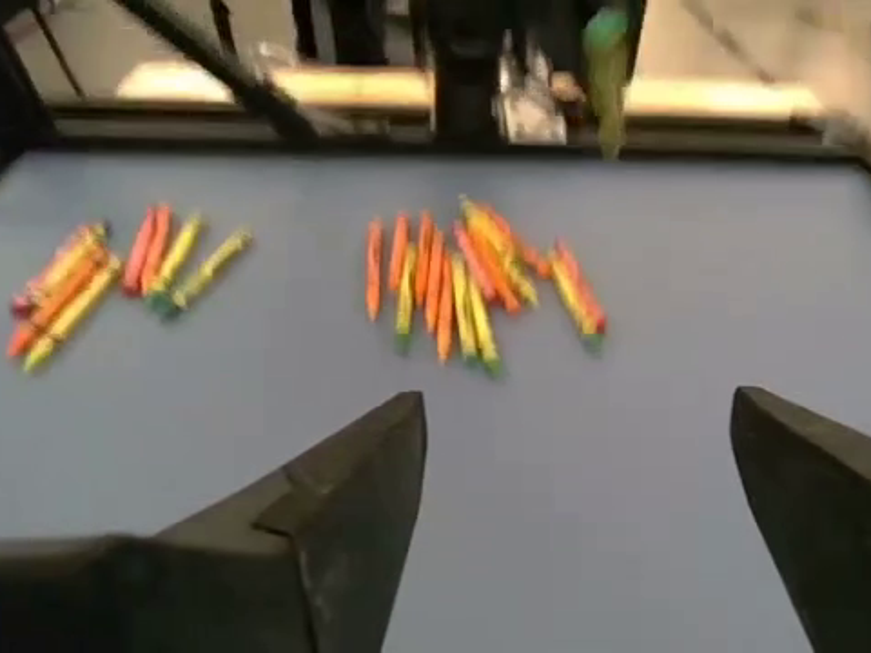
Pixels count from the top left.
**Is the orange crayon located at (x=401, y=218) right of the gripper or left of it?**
Left

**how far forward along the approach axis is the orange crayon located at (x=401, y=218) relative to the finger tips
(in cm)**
Roughly 33.4cm

